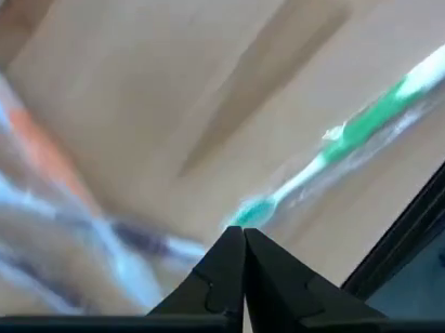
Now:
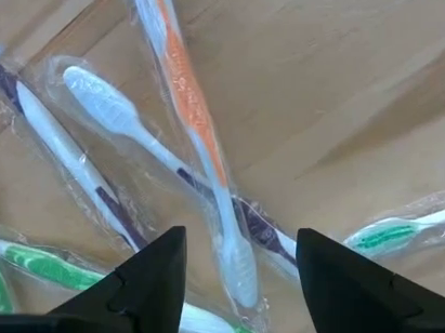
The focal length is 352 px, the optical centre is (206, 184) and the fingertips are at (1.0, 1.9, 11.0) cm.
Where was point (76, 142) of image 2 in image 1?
out of view
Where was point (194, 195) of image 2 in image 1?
[78, 231]
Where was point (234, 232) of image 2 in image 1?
[122, 252]
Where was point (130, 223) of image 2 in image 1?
[34, 271]
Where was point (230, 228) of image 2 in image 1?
[117, 251]
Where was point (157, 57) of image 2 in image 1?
[6, 130]
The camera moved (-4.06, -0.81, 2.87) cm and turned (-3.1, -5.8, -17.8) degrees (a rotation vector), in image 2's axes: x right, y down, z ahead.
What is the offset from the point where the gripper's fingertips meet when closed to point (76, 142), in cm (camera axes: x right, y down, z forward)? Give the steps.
Match in image 1: out of view, so can't triangulate
Depth ≈ 13.2 cm
Right of the camera = (x - centre x) × depth / focal length = (76 - 206) × 13.2 / 352 = -4.9 cm
Down from the camera = (y - centre y) × depth / focal length = (142 - 184) × 13.2 / 352 = -1.6 cm
Offset = (right, down, depth) - fingertips = (-4.9, -1.6, 13.2) - (1.0, 1.9, 11.0) = (-5.9, -3.5, 2.2) cm
Would the fingertips close on that exact spot? no
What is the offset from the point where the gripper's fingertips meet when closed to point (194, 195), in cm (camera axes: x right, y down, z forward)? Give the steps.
Match in image 1: (78, 231)
Lens distortion: small
Without the rotation = (78, 231) rotated by (3.1, 5.8, 17.8) degrees = (112, 176)
Parallax in x = 112 - 194 = -82 px
Pixels from centre = 112 - 206 = -94 px
Depth = (focal length × move right - pixels from centre × move ahead) / parallax = (352 × (-4.06) - (-94) × 2.87) / (-82) = (-1429.12 - (-269.78)) / (-82) = -1159.34 / (-82) = 14.1 cm
Right of the camera = (x - centre x) × depth / focal length = (194 - 206) × 14.1 / 352 = -0.5 cm
Down from the camera = (y - centre y) × depth / focal length = (195 - 184) × 14.1 / 352 = 0.4 cm
Offset = (right, down, depth) - fingertips = (-0.5, 0.4, 14.1) - (1.0, 1.9, 11.0) = (-1.5, -1.5, 3.1) cm
Would the fingertips close on that exact spot? no
